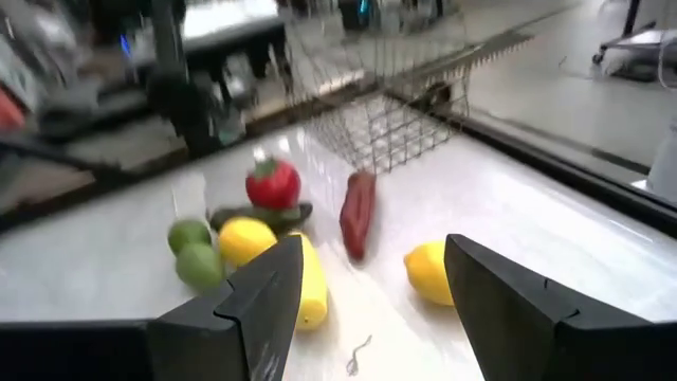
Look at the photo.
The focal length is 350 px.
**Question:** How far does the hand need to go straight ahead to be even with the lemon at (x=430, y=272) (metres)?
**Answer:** Something like 0.140 m.

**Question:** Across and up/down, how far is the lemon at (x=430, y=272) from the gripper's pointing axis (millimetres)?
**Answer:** You'd move 58 mm right and 101 mm down.

